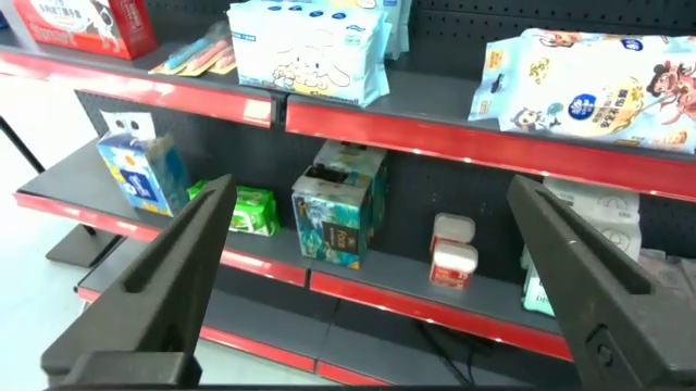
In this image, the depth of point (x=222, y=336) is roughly 98 centimetres.
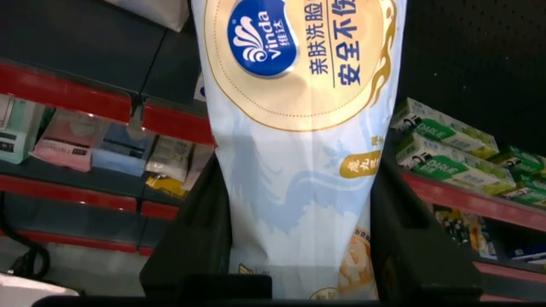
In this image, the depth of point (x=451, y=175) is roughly 46 centimetres.
